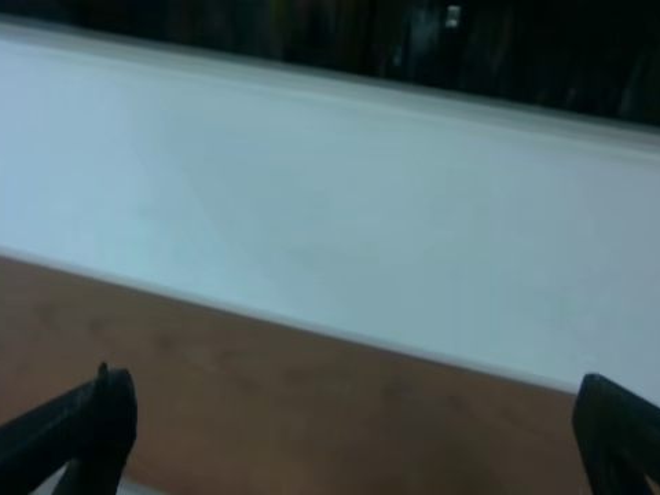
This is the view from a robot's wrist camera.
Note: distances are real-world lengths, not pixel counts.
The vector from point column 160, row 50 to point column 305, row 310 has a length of 16 inches.
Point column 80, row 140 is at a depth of 26 inches.
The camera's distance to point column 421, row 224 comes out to 23 inches.
